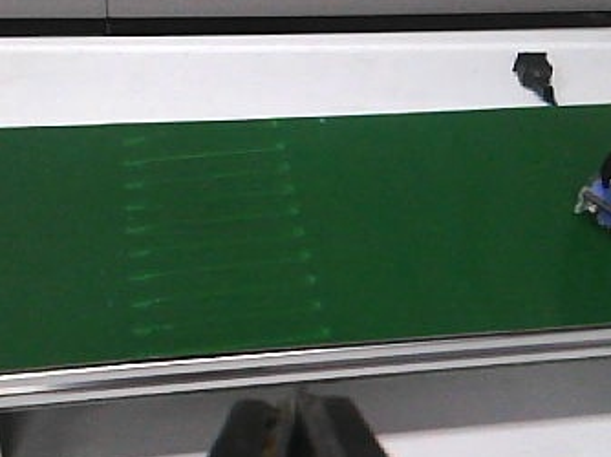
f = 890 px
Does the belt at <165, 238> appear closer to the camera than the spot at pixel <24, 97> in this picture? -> yes
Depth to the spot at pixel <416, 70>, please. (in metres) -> 0.624 metres
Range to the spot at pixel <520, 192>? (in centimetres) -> 43.9 centimetres
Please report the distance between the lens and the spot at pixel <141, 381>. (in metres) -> 0.358 metres
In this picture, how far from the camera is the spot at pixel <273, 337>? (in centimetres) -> 36.8 centimetres
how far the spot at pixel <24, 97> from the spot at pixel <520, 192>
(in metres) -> 0.317 metres
